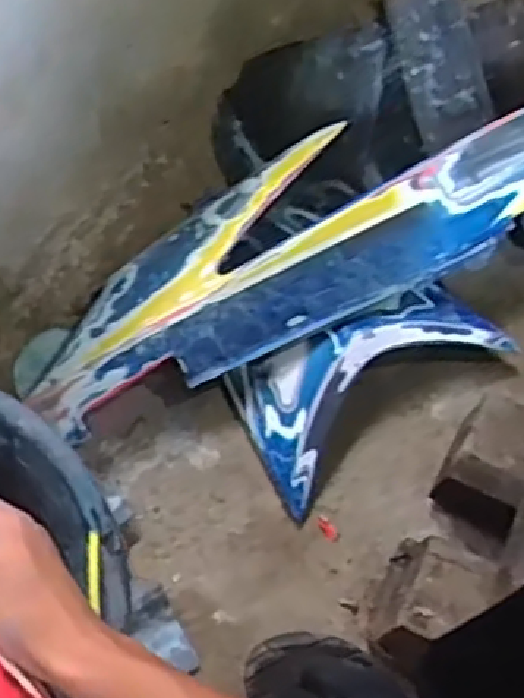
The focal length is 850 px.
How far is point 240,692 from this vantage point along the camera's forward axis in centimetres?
71.6

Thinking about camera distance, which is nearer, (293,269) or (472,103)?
(293,269)

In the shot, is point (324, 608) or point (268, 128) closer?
point (324, 608)

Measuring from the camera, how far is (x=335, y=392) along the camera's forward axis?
30.93 inches

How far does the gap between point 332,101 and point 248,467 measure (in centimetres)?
37.7

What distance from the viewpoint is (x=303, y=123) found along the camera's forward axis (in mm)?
902

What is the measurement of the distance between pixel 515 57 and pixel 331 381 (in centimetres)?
39.4

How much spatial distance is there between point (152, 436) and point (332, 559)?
0.656 ft

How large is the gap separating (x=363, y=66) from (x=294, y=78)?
0.068m

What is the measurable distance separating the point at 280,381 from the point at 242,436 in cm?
6.3

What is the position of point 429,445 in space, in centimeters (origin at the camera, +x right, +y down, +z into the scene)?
(15.3, 9.2, 82.6)

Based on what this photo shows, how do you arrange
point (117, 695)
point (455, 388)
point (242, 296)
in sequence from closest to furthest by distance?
point (117, 695) < point (242, 296) < point (455, 388)

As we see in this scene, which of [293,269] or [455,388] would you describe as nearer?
[293,269]

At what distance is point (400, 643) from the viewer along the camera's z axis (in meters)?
0.696

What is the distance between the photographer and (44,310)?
82.5 cm

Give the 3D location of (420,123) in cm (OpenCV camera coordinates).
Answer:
(15.0, -21.8, 87.7)

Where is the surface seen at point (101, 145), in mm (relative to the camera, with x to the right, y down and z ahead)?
(-165, -207, 866)

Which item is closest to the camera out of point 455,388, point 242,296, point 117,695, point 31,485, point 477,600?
point 117,695

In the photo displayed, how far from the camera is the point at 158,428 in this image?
80.2 centimetres

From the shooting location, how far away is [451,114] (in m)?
0.864

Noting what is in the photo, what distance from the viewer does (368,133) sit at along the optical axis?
908 mm

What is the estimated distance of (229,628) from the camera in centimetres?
74.1

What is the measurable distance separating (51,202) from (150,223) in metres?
0.114
